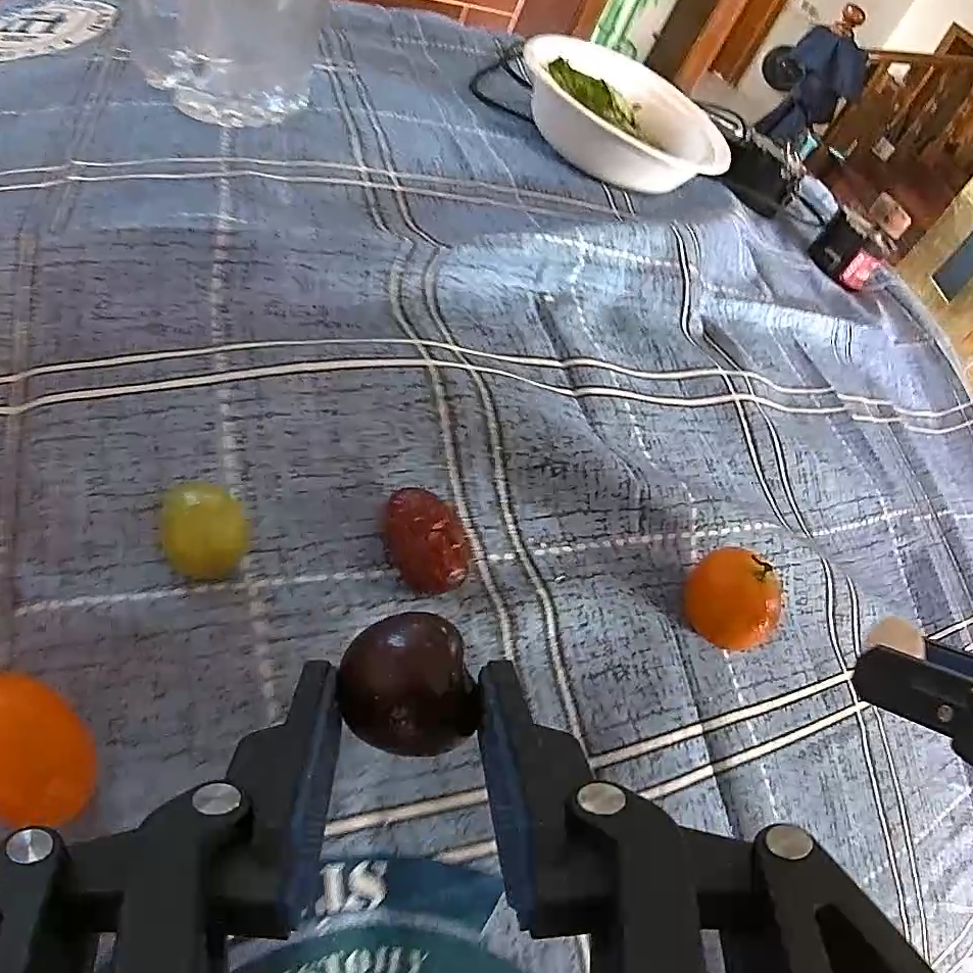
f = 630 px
Q: Is `depth(the dark purple round fruit located at (406,693)) - depth(the red date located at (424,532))` positive or negative?
A: negative
Q: If a tool must reach the small orange located at (20,748) from the side facing the dark purple round fruit located at (406,693), is that left or right, from the camera's view?
A: right
Q: Switching this landscape shot to portrait by rotating it 90 degrees to the right, is the green grape located at (202,518) below or above the red date?
A: above
Q: Which way, right or left in the image, would the small orange located at (20,748) be shoved if the red date were pushed straight into it?
A: left
Q: As a diptych made by cutting this image in two, which panel shows the green grape located at (202,518), right or left?
A: left
